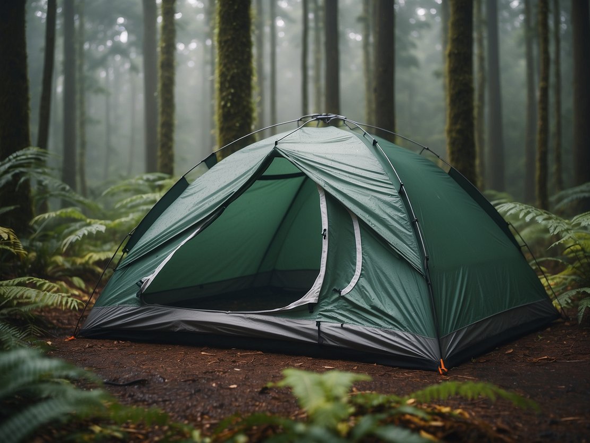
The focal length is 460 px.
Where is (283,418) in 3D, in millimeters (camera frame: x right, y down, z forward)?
(-59, 1048, 2455)

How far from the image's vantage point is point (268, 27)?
2894cm

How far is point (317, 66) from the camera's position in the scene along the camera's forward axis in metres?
18.5

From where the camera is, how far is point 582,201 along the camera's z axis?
8419mm

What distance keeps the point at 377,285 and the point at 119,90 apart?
3632cm

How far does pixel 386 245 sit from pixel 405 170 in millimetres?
900

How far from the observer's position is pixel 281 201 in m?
6.15

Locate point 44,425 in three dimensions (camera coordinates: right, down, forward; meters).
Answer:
(-1.25, 1.01, 2.30)

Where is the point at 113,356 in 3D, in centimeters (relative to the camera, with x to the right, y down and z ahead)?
(-150, 111, 381)

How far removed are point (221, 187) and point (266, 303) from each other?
182 centimetres

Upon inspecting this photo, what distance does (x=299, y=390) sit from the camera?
1874 millimetres

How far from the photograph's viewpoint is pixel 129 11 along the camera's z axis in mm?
21793

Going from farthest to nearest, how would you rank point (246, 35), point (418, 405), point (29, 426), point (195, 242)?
point (246, 35) > point (195, 242) > point (418, 405) > point (29, 426)

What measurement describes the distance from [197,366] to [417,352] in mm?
1656

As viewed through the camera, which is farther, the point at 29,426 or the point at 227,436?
the point at 227,436

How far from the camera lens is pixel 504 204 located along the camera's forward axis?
507 cm

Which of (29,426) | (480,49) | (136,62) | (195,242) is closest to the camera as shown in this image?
(29,426)

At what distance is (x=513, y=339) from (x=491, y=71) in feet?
41.0

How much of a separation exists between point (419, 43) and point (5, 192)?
110 feet

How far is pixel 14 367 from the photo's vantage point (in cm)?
214

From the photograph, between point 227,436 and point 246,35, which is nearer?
point 227,436

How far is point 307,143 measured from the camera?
4500mm

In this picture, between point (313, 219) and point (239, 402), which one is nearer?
point (239, 402)
